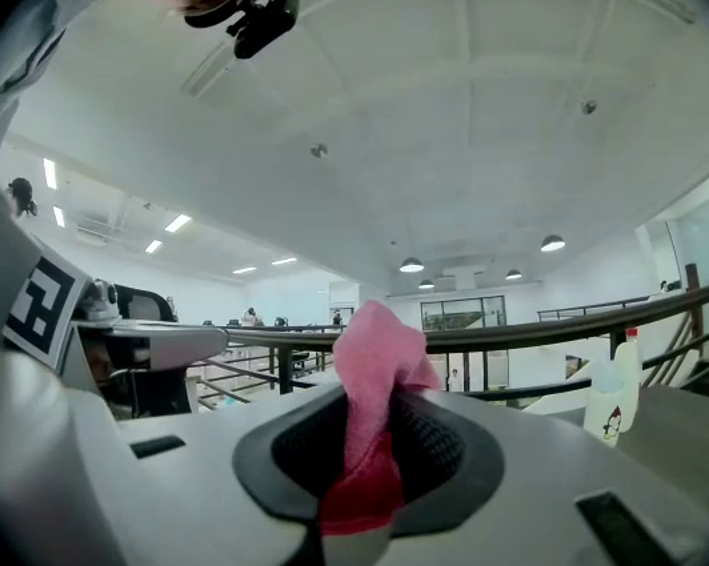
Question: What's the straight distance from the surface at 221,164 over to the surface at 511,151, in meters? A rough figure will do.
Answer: Best guess: 4.14 m.

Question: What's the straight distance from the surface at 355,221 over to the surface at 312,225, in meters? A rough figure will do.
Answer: Best guess: 1.44 m.

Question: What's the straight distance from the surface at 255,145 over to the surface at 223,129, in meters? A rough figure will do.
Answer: Best guess: 0.50 m.

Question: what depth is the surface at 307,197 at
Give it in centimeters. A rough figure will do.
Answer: Approximately 335 cm.

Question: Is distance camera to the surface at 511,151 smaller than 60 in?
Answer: nope

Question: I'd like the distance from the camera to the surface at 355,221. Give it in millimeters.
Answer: I'd say 4709 mm.

